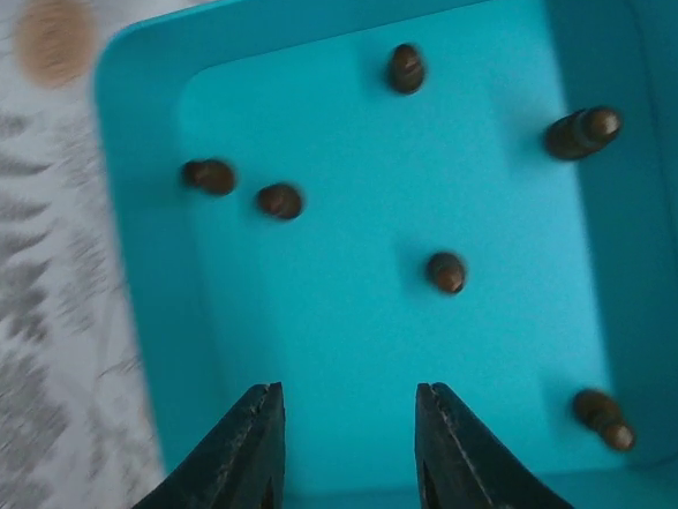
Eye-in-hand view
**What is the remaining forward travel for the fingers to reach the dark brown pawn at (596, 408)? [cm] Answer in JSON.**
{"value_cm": 7}

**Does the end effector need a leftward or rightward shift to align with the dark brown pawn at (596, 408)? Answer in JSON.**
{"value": "right"}

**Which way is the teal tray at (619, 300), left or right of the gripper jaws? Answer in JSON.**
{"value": "right"}

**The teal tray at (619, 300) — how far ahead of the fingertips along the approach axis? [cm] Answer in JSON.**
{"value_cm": 9}

